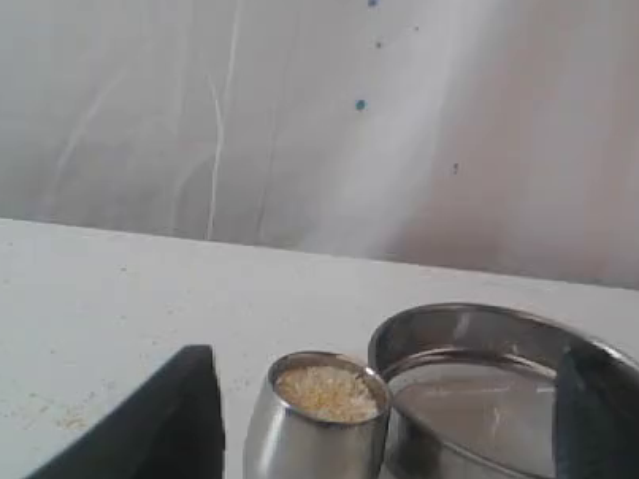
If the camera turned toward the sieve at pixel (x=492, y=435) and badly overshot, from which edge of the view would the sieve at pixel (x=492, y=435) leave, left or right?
Left.
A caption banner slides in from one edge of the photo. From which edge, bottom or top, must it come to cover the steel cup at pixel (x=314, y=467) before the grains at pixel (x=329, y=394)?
Bottom.
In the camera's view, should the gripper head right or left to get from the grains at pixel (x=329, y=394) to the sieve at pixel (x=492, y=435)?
Right.
